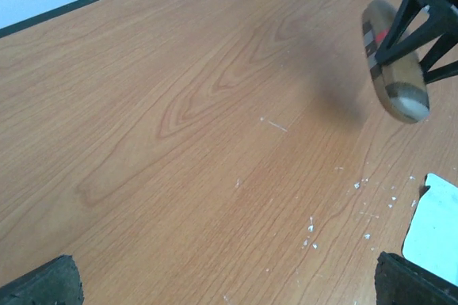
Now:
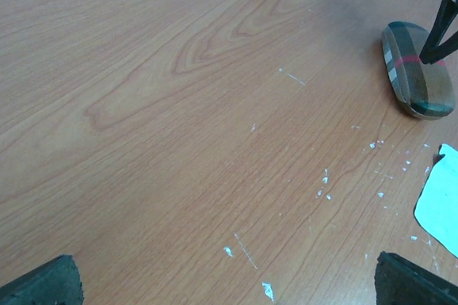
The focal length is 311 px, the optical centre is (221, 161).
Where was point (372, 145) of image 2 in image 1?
[356, 185]
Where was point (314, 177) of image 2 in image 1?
[300, 227]
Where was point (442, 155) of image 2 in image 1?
[428, 186]
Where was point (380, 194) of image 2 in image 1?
[367, 236]
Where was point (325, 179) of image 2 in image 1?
[310, 227]
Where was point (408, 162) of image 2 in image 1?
[394, 198]
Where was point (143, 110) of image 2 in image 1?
[130, 180]
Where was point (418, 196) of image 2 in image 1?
[406, 233]
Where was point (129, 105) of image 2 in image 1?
[117, 177]
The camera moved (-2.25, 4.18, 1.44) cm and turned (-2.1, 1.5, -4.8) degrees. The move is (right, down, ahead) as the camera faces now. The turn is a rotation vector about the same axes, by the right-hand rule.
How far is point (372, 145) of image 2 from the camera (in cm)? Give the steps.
Match in image 1: (356, 185)
Lens distortion: small
Without the rotation = (356, 185) rotated by (2.1, -1.5, 4.8) degrees = (344, 184)
Disparity in y = 184 − 145 = 39 px
Pixels from centre = 184 − 161 = 23 px
Depth = (focal length × move down − pixels from centre × move ahead) / disparity = (311 × 4.18 − 23 × 1.44) / 39 = (1299.98 − 33.12) / 39 = 1266.86 / 39 = 32.5 cm
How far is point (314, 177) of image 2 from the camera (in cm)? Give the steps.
Match in image 1: (300, 227)
Lens distortion: small
Without the rotation = (300, 227) rotated by (2.1, -1.5, 4.8) degrees = (286, 221)
Disparity in y = 221 − 177 = 44 px
Pixels from centre = 221 − 161 = 60 px
Depth = (focal length × move down − pixels from centre × move ahead) / disparity = (311 × 4.18 − 60 × 1.44) / 44 = (1299.98 − 86.4) / 44 = 1213.58 / 44 = 27.6 cm
